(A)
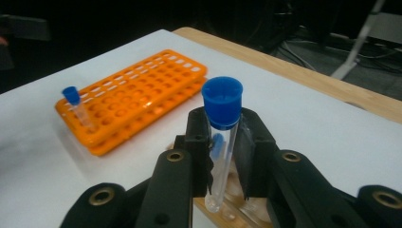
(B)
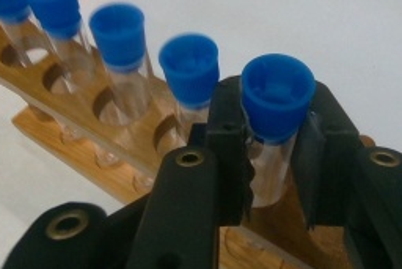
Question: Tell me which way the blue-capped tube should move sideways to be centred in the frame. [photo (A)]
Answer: Right

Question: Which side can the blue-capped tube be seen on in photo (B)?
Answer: Right

